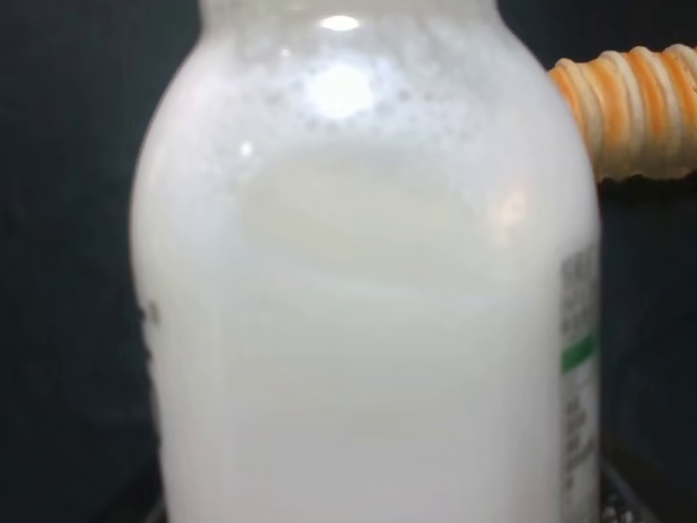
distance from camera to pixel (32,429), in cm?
31.2
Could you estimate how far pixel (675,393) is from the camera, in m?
0.314
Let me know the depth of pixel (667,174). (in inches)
13.8
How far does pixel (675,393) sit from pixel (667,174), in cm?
10.2
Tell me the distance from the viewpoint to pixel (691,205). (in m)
0.352
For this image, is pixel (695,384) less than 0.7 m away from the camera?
Yes.
